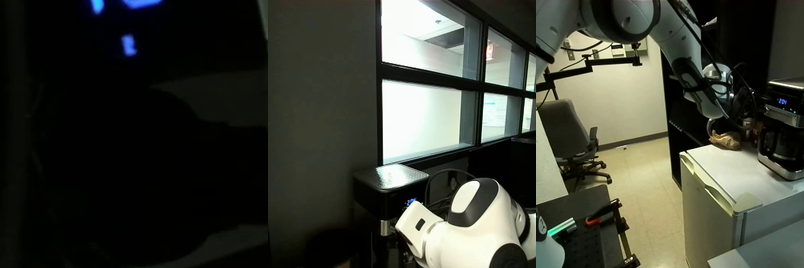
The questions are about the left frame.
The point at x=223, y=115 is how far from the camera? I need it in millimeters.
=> About 156 millimeters.
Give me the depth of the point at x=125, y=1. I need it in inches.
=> About 5.9 inches.
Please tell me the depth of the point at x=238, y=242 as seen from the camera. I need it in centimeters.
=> About 16.1 centimeters.
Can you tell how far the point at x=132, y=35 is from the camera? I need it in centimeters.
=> About 15.2 centimeters.
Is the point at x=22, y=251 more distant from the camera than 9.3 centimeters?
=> Yes.
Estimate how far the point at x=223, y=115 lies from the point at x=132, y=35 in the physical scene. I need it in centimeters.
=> About 2.7 centimeters.
